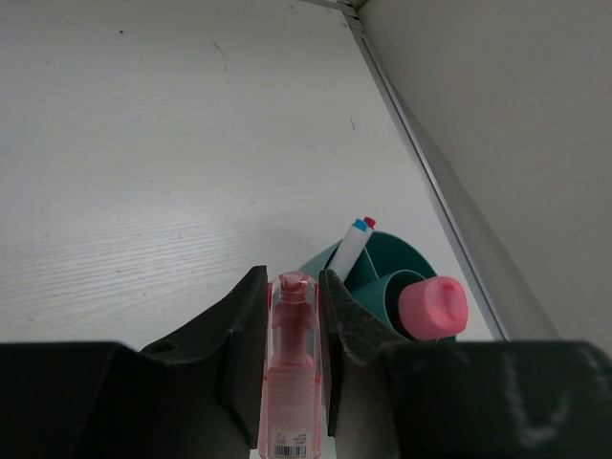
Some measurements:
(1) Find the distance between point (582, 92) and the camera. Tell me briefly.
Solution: Point (582, 92) lies at roughly 18.3 inches from the camera.
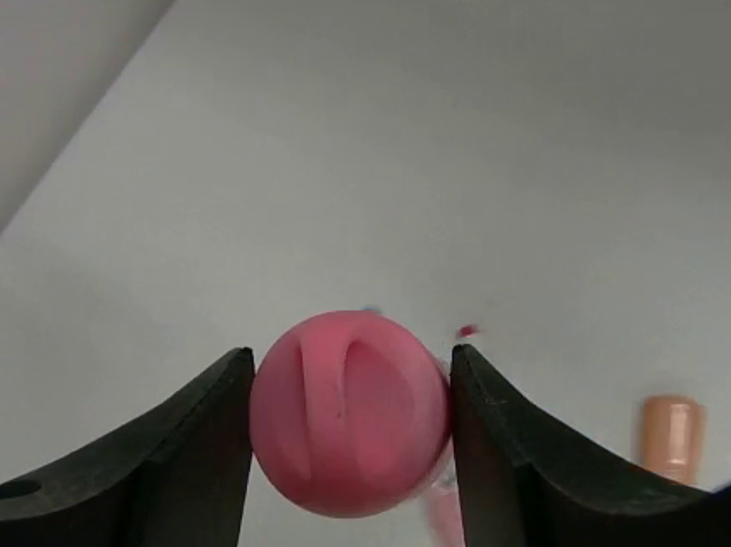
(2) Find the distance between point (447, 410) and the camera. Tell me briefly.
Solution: Point (447, 410) lies at roughly 5.2 inches from the camera.
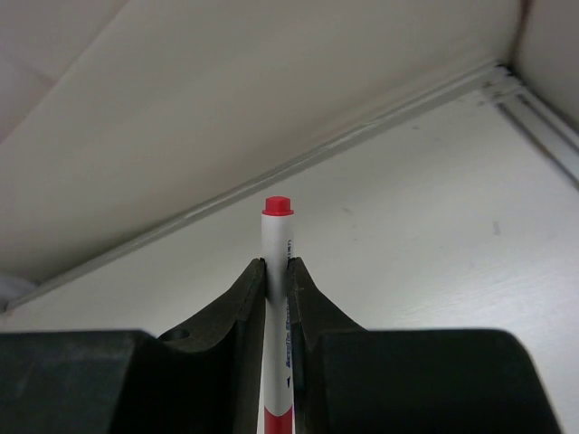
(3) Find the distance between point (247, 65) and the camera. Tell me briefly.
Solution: Point (247, 65) lies at roughly 19.1 inches from the camera.
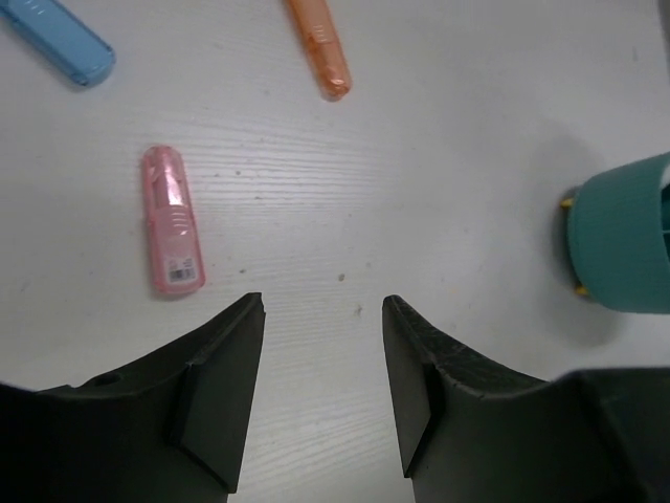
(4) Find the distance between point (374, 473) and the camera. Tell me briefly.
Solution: Point (374, 473) lies at roughly 11.2 inches from the camera.
